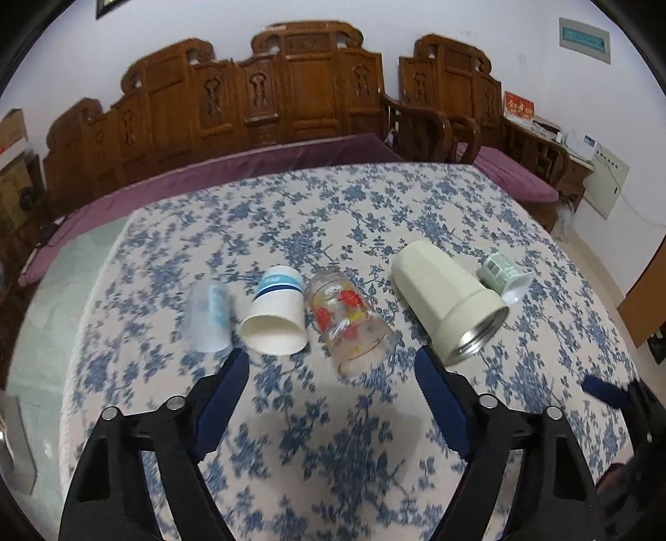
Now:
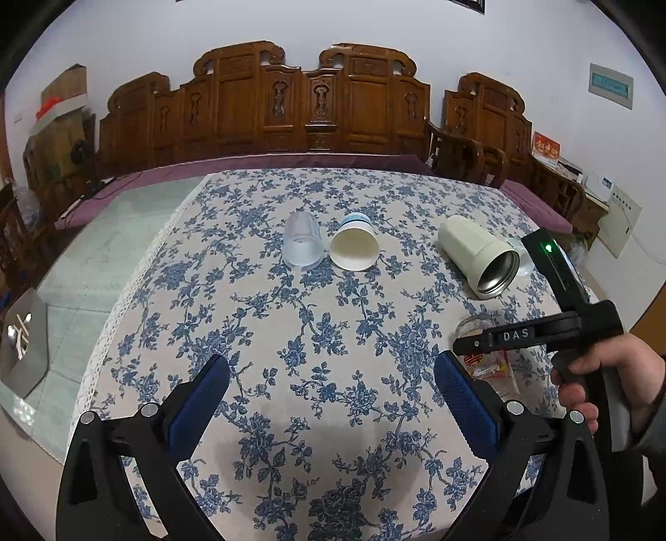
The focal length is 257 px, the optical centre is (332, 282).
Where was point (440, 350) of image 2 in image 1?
[390, 459]
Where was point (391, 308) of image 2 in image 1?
[324, 406]
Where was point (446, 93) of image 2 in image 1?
[401, 59]
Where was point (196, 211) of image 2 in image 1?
[116, 272]
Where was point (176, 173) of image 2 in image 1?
[118, 202]
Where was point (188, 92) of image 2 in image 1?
[119, 111]
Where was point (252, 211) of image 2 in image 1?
[167, 265]
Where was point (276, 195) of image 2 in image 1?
[195, 234]
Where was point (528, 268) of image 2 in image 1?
[519, 293]
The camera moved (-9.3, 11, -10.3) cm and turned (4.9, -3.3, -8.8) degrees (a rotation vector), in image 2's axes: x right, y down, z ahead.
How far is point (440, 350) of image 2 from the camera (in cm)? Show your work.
In image 1: (390, 459)
Lens distortion: too large to triangulate
Depth by eye ≈ 28.3 cm
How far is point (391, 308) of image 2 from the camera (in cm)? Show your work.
In image 1: (324, 406)
Lens distortion: too large to triangulate
Depth by eye ≈ 32.9 cm
